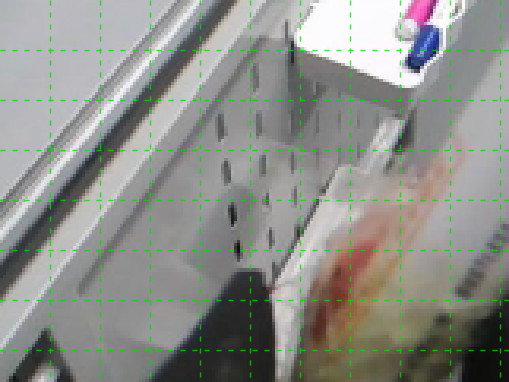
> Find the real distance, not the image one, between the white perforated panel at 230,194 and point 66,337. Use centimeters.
The segment joining the white perforated panel at 230,194 and point 66,337 has a length of 16.1 cm.
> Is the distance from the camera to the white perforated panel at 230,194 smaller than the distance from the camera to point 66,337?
No.
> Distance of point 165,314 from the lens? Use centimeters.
From the lens, point 165,314 is about 49.7 cm away.
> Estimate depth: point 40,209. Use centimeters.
The distance between the lens and point 40,209 is 33.0 cm.
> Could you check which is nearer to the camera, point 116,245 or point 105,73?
Between point 116,245 and point 105,73, the one closer to the camera is point 105,73.
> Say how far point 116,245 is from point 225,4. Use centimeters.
Point 116,245 and point 225,4 sit about 12.3 cm from each other.
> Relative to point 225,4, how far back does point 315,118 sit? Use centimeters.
The offset in depth of point 315,118 relative to point 225,4 is 19.4 cm.
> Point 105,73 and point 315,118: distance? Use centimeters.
The distance from point 105,73 to point 315,118 is 30.0 cm.
